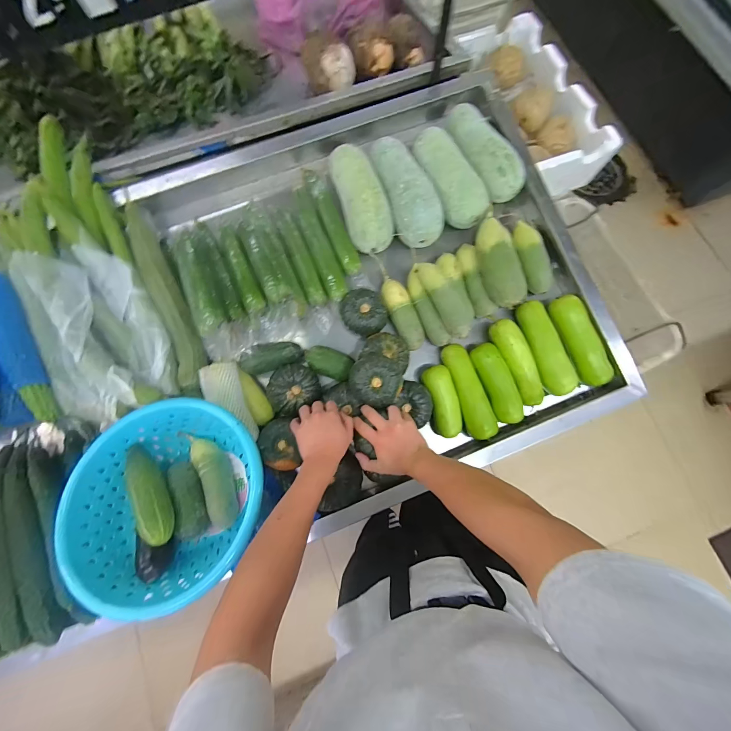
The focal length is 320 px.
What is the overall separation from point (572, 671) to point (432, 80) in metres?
1.07

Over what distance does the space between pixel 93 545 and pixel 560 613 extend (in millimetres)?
655

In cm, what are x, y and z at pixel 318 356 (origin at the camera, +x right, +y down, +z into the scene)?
(-10.0, -1.9, 68.5)

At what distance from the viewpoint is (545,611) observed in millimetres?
254

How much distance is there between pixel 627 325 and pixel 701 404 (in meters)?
0.89

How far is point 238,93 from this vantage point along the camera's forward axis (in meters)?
0.88

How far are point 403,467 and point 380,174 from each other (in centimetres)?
62.8

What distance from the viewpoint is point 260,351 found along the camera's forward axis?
26.92 inches

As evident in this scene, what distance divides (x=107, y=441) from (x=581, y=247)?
57.63 inches

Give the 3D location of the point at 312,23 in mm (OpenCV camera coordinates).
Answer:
(-152, -971, 911)

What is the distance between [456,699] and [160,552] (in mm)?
511

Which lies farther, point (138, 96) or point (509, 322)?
point (138, 96)

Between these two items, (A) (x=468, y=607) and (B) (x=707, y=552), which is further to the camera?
(B) (x=707, y=552)

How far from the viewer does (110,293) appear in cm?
67.0

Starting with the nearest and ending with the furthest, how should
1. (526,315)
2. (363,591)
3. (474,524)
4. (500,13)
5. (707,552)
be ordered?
(474,524) < (363,591) < (526,315) < (500,13) < (707,552)

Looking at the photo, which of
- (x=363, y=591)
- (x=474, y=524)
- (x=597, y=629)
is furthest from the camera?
(x=363, y=591)

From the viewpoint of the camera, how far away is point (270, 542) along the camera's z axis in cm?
39.6

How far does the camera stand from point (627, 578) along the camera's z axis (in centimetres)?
22.8

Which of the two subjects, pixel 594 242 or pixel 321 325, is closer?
pixel 321 325

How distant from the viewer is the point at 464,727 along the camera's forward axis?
21.1 centimetres

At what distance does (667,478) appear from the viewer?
1.59 meters

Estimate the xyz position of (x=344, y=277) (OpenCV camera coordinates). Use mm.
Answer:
(-48, -205, 746)

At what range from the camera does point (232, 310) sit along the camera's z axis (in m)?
0.67
